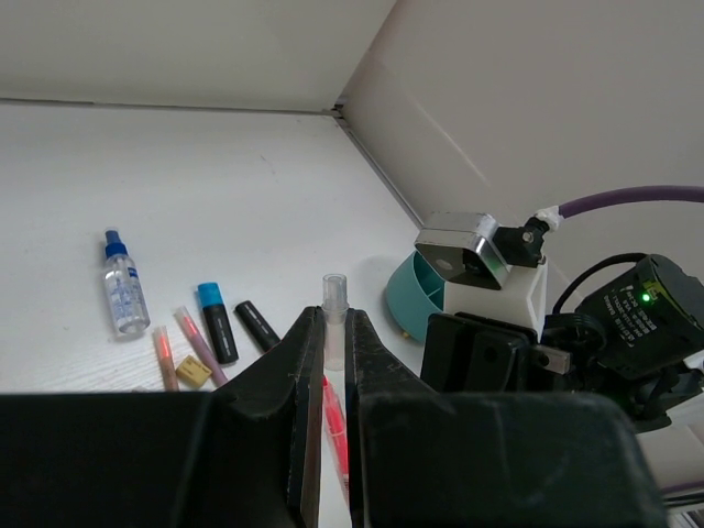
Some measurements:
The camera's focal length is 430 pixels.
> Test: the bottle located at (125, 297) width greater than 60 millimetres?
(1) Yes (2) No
(2)
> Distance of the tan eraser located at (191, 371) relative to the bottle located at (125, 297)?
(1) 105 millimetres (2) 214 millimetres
(1)
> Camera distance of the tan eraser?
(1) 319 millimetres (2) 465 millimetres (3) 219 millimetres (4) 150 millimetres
(2)
